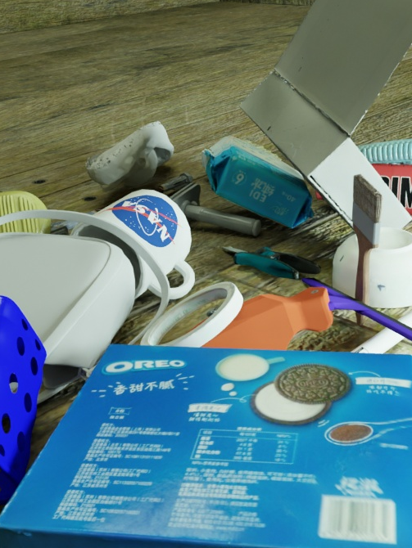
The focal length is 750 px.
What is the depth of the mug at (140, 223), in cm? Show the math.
Opposite edges: (102, 209), (189, 292)
Physical span across the view ≈ 12.3 cm
Apparent span = √((189 - 102)² + (292 - 209)²) = 120 px
Depth = focal length · physical span / apparent span = 750 · 12.3 / 120 = 76.9 cm
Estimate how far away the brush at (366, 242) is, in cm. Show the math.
Opposite edges: (367, 180), (364, 303)
Physical span across the view ≈ 10.7 cm
Apparent span = √((367 - 364)² + (303 - 180)²) = 123 px
Depth = focal length · physical span / apparent span = 750 · 10.7 / 123 = 65.2 cm
